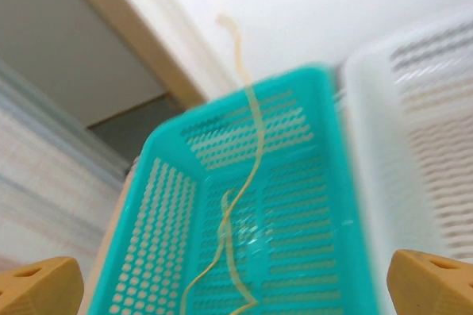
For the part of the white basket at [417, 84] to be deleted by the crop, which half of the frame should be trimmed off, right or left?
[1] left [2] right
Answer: 2
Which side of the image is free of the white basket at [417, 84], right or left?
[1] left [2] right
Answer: 1
